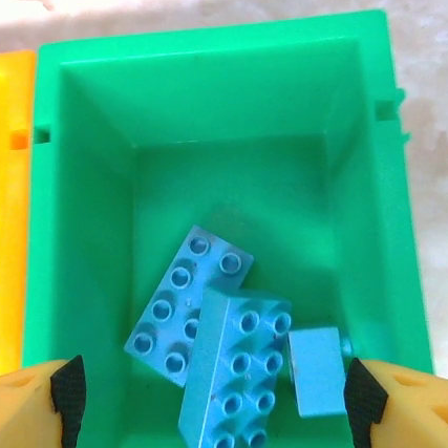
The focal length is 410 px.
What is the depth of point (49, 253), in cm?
13.2
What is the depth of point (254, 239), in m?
0.201
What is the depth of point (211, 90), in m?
0.167
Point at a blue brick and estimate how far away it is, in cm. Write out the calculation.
Position in the image: (317, 362)
Edge pixels: (314, 328), (321, 416)
Apparent span = sqrt((321 - 314)^2 + (416 - 328)^2) = 88 px
True span ≈ 3.2 cm
Depth = focal length * true span / apparent span = 410 * 3.2 / 88 = 14.9 cm
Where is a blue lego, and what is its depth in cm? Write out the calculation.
Position in the image: (161, 341)
Edge pixels: (153, 367), (224, 241)
Apparent span = sqrt((224 - 153)^2 + (367 - 241)^2) = 145 px
True span ≈ 6.2 cm
Depth = focal length * true span / apparent span = 410 * 6.2 / 145 = 17.5 cm
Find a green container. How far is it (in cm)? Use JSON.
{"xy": [256, 132], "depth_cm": 20.4}
